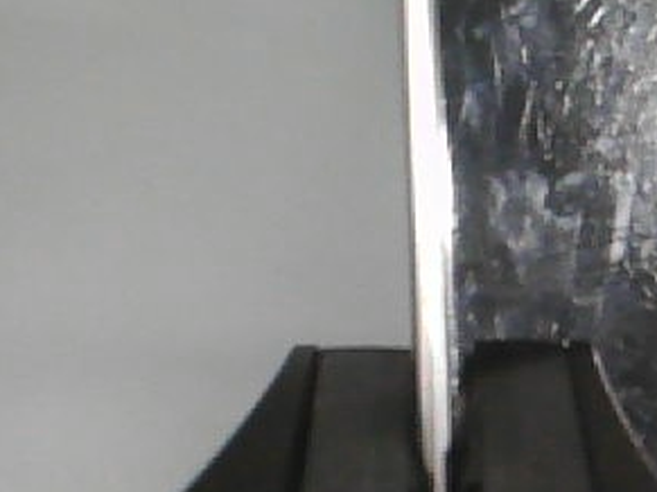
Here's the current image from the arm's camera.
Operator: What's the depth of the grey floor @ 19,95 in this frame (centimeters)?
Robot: 164.6 cm
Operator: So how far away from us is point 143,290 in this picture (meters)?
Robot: 1.320 m
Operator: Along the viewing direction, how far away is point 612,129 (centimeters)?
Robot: 15.6 cm
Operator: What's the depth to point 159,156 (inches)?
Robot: 59.4 in
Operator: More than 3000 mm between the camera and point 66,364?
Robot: no
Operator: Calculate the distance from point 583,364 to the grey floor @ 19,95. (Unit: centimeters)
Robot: 162.5 cm
